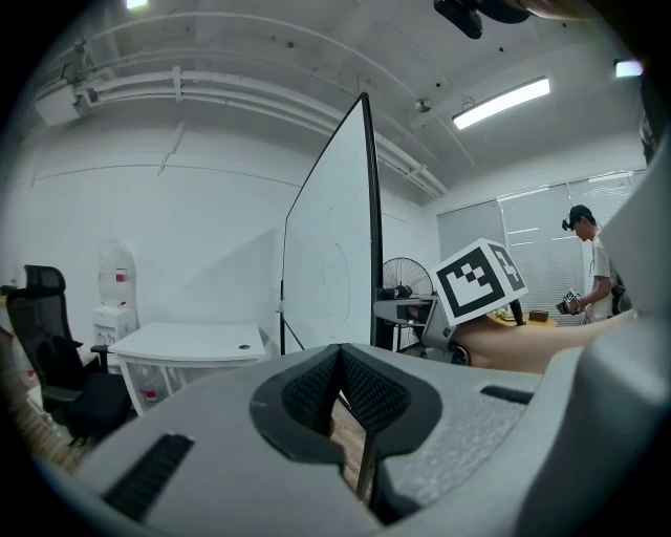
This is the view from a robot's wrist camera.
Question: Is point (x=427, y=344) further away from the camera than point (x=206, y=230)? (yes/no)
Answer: no

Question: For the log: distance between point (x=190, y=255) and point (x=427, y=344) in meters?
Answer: 1.63 m

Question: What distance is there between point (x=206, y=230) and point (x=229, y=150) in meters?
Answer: 0.90 m

